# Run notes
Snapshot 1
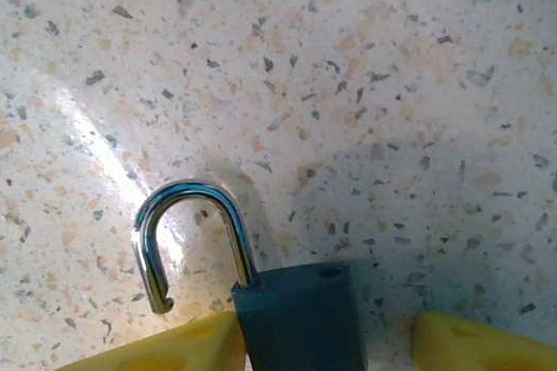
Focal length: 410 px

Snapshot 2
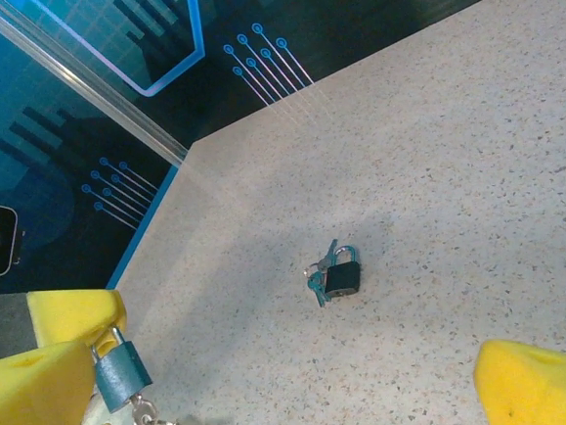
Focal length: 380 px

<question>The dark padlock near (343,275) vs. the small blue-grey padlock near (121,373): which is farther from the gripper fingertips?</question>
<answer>dark padlock</answer>
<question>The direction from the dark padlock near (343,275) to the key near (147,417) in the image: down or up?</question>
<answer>down</answer>
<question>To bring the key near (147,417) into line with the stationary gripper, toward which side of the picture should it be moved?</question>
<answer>right</answer>
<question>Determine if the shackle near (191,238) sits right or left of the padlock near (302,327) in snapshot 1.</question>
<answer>left</answer>
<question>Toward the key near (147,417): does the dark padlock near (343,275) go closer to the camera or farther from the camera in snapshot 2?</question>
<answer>closer</answer>
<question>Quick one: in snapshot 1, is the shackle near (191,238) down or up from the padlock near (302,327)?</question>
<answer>up</answer>
